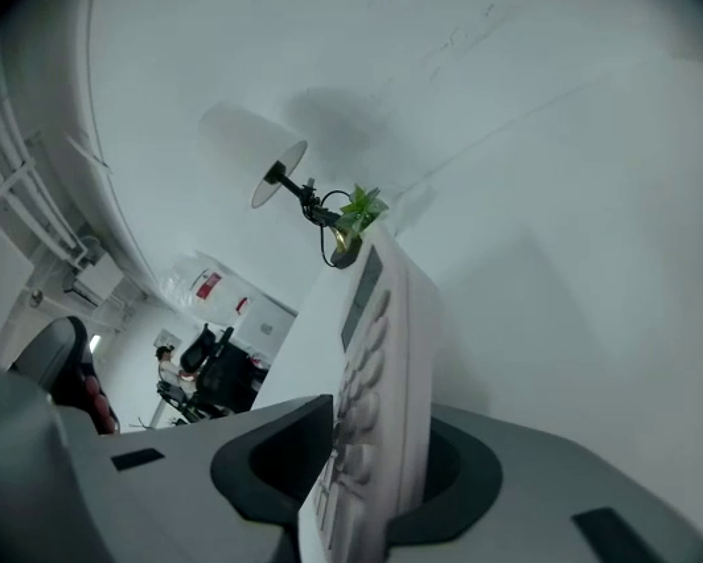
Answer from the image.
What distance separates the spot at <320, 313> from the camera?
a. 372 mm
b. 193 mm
a
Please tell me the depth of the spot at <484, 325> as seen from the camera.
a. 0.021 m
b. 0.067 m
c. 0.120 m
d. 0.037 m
c
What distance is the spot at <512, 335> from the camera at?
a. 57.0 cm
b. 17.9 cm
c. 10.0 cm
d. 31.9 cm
c
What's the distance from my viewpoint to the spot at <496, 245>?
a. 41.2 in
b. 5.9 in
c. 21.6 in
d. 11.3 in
b
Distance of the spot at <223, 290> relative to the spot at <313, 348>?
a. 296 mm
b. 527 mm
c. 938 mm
c
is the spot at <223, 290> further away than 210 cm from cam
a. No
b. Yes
a
